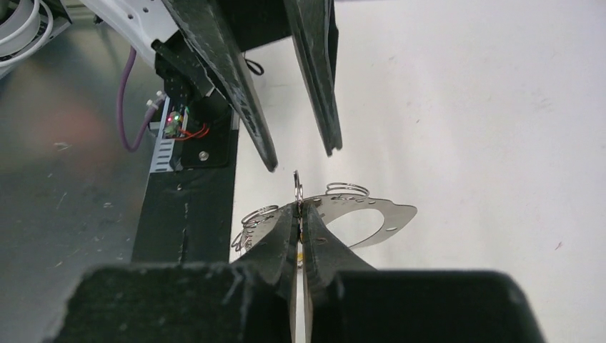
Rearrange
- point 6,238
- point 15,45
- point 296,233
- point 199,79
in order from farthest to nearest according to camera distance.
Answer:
1. point 15,45
2. point 6,238
3. point 199,79
4. point 296,233

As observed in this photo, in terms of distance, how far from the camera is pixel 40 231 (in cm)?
41.1

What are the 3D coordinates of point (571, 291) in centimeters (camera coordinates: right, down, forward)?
(30.7, 13.5, 35.1)

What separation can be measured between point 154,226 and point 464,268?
0.395 metres

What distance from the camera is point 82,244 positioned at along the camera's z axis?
401 mm

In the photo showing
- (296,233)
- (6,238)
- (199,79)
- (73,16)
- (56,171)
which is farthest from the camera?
(73,16)

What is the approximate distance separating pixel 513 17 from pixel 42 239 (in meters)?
0.835

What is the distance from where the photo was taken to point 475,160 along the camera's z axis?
43.3 cm

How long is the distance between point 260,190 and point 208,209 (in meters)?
0.074

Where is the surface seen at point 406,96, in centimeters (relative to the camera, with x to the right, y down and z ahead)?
(16.2, -12.3, 48.7)

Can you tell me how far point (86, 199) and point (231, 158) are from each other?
0.209m

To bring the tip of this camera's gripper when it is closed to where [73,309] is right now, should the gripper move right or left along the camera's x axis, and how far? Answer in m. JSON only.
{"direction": "left", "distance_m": 0.022}

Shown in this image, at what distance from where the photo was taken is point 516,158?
432mm

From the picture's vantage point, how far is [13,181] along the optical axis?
0.446m

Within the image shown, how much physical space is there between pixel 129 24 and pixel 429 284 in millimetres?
408

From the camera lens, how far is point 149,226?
1.335 feet

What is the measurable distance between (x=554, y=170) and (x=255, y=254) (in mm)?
493

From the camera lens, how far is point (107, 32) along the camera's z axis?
57.5cm

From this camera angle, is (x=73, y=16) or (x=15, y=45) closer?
(x=15, y=45)

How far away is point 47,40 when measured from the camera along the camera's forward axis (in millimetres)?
551

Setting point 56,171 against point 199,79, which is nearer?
point 199,79

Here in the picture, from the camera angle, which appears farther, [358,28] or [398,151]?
[358,28]

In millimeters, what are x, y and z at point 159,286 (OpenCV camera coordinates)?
(-15, 12, 32)

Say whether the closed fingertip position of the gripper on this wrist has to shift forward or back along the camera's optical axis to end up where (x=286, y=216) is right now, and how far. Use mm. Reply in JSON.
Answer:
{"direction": "back", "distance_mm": 26}

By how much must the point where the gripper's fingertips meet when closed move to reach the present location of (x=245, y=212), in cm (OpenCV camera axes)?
(-7.6, 3.3, 26.1)

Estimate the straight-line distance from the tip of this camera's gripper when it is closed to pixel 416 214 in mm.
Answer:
293

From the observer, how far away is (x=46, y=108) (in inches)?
19.79
